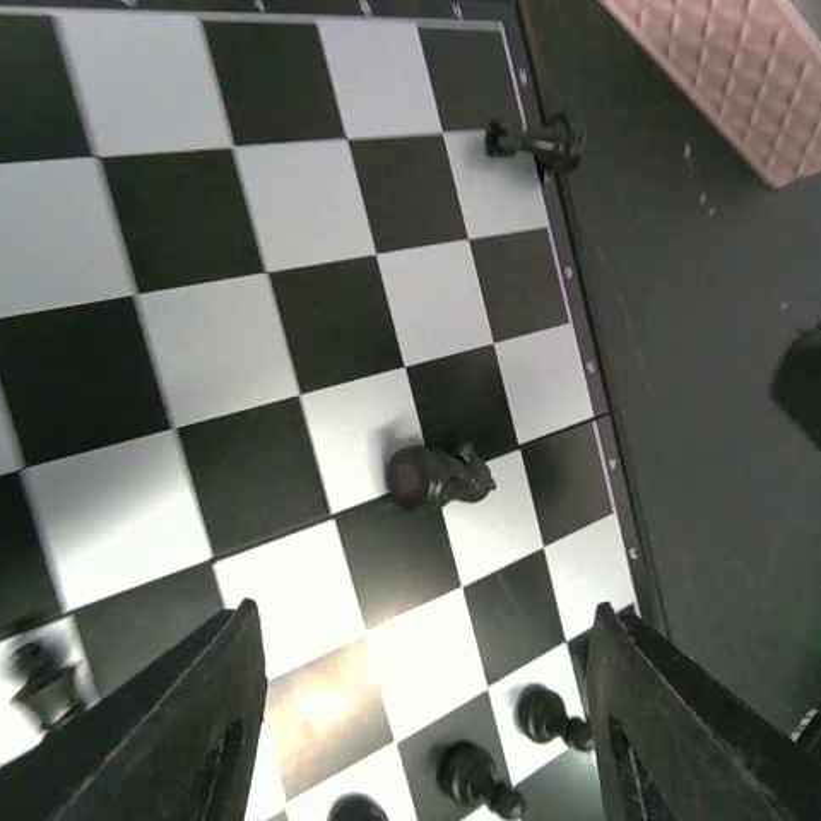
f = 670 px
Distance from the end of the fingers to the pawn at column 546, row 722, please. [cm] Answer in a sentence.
I estimate 12.0 centimeters.

